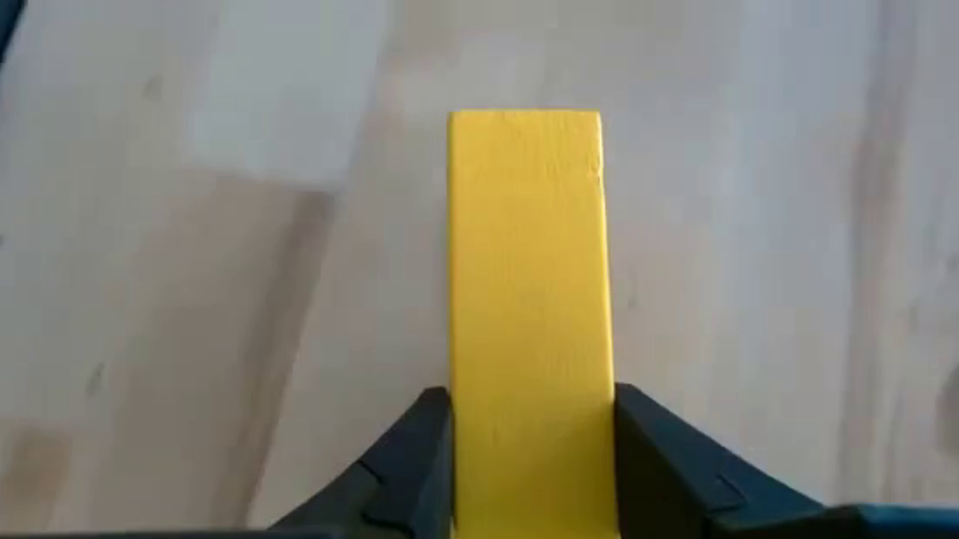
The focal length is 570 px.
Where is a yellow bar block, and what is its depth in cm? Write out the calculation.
Location: (536, 520)
Endpoints: (452, 363), (610, 362)
Size in pixels = √((610 − 452)² + (363 − 362)²) = 158 px
Actual size ≈ 2.8 cm
Depth = focal length × actual size ÷ size in pixels = 570 × 2.8 ÷ 158 = 10.1 cm
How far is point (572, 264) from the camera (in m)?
0.100
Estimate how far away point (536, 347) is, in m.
0.098
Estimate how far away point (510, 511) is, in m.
0.095
